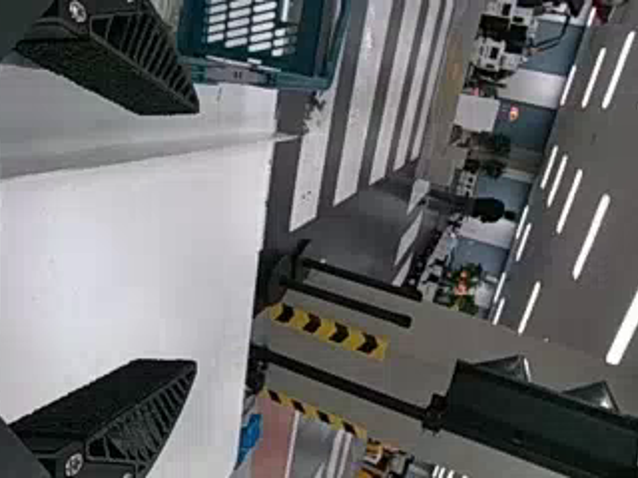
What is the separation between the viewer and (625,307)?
12.959 ft

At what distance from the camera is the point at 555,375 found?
2.563 meters

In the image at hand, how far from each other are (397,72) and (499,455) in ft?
10.752

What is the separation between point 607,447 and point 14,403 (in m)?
1.880

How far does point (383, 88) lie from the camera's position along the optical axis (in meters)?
3.767

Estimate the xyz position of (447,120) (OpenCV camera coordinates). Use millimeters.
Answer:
(2132, -1966, 6969)

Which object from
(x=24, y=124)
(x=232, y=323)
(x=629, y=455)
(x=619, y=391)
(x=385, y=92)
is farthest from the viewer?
(x=385, y=92)

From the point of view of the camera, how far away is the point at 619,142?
5.802m

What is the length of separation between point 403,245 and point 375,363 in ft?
16.477

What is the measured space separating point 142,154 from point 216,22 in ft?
0.529

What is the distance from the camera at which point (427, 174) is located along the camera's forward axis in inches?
259.54

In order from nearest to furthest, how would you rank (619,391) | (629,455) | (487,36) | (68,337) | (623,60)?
(68,337) < (629,455) < (619,391) < (623,60) < (487,36)

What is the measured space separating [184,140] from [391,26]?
3.473 meters

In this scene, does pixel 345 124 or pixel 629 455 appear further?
pixel 345 124

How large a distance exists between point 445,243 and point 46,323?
12.909 m

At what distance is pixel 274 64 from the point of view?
43.8 cm

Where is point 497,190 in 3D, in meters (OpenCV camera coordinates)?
(6.439, -1.765, 15.036)

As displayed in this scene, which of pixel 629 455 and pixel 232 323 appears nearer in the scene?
pixel 232 323

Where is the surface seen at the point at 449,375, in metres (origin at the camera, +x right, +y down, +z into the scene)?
(0.771, 0.805, 2.484)

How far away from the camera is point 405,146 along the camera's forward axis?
17.444 ft

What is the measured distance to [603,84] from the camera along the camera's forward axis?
8.063 meters

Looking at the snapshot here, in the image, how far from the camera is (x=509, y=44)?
850.1cm

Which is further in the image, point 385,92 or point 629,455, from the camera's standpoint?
point 385,92
